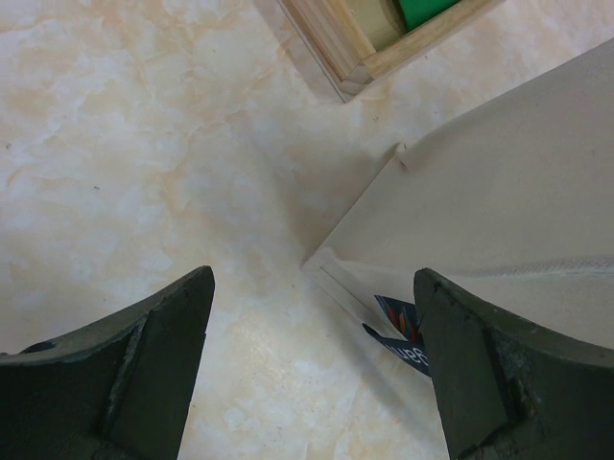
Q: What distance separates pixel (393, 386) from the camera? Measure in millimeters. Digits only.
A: 325
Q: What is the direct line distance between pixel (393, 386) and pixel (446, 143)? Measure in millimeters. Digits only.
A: 209
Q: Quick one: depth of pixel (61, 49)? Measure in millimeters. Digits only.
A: 259
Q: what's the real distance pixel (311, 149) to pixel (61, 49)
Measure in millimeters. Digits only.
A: 192
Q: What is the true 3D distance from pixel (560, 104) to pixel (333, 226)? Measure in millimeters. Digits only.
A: 178
